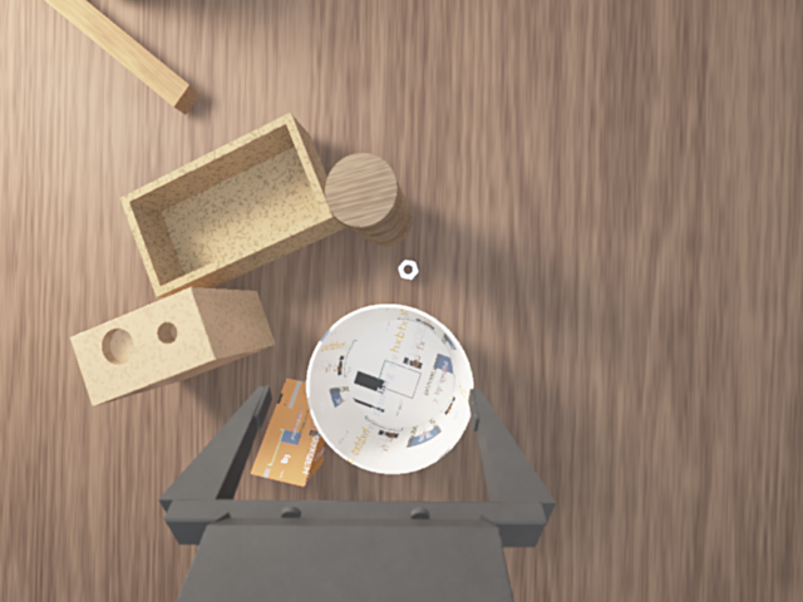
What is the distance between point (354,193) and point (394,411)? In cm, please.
16.6
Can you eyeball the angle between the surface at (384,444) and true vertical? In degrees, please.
15
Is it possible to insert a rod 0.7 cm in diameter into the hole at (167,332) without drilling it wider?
yes
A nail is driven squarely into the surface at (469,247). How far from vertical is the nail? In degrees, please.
0
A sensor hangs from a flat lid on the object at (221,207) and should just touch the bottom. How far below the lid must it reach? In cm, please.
3.2
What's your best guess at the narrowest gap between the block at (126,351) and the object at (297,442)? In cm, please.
2.9
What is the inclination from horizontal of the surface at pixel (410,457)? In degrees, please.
83
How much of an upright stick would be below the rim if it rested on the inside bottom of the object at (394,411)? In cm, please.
5.1
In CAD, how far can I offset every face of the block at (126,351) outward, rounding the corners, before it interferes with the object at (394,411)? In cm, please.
5.0
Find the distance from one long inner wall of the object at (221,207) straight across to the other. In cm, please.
6.9
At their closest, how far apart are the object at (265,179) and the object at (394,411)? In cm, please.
6.9
